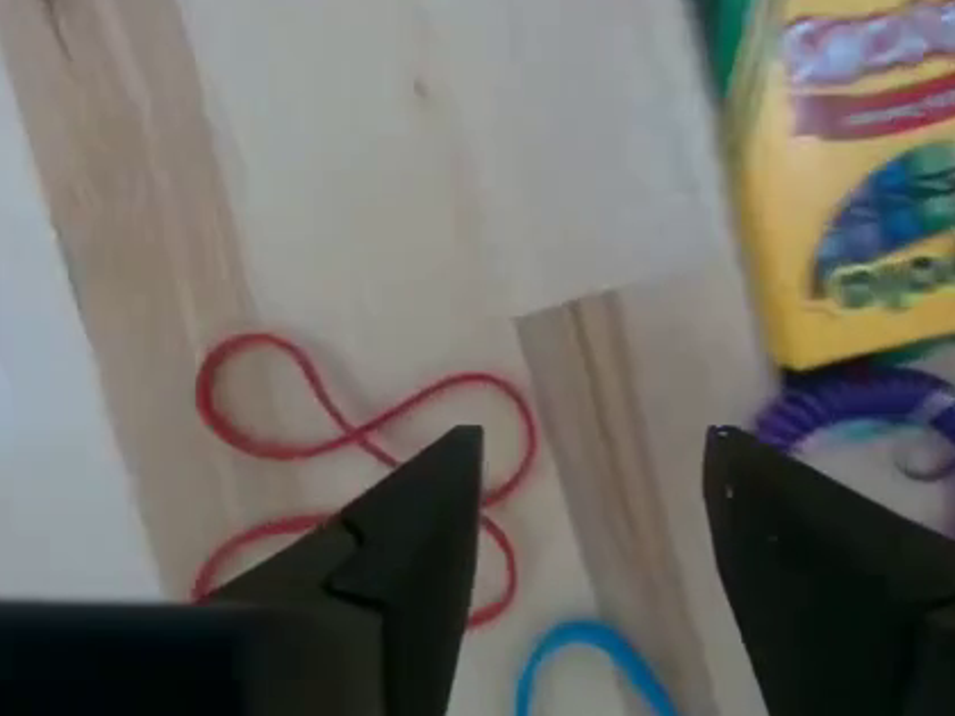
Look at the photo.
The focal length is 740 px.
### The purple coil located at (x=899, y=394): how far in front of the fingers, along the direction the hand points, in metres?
0.038 m

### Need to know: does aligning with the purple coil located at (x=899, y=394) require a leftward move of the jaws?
no

